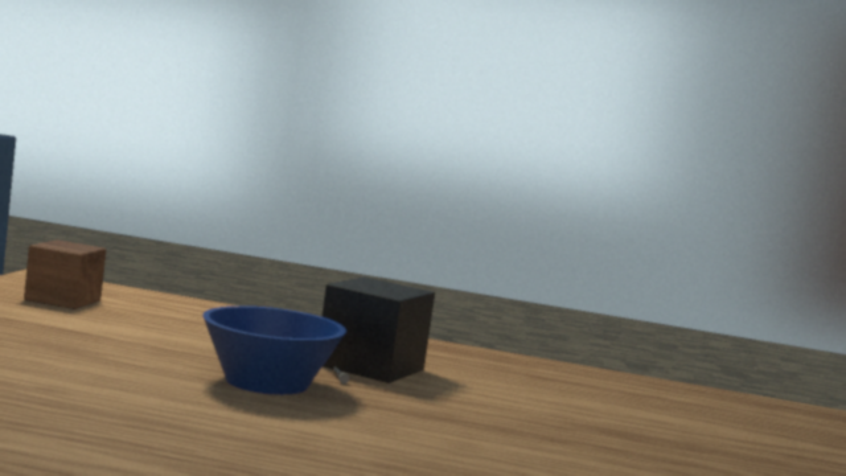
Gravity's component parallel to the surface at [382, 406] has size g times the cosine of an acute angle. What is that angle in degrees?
90

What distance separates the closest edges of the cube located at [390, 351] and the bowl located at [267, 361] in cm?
2.4

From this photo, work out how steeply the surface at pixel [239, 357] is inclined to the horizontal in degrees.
64

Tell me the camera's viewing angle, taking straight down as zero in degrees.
83

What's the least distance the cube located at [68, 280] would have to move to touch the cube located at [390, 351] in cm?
20.1

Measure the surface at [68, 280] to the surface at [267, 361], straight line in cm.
24.5

